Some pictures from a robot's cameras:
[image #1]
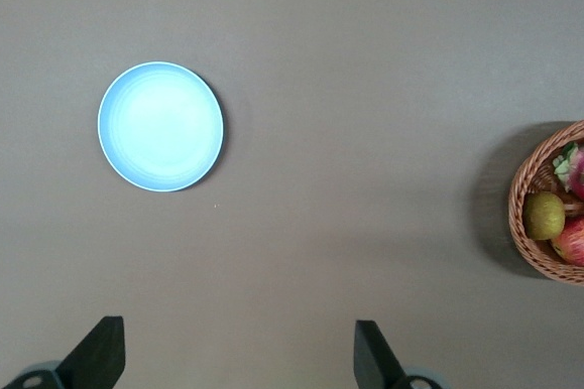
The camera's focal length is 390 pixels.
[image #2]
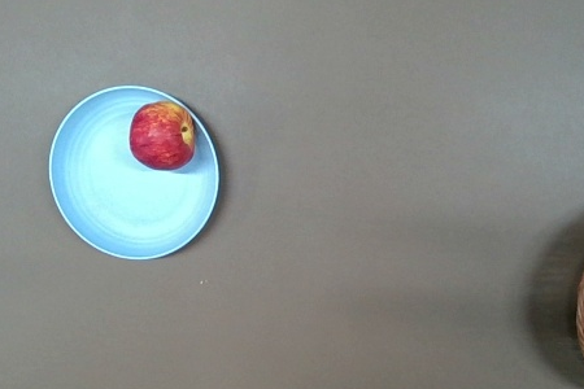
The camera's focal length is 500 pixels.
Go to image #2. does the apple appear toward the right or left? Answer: left
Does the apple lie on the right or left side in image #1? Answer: right
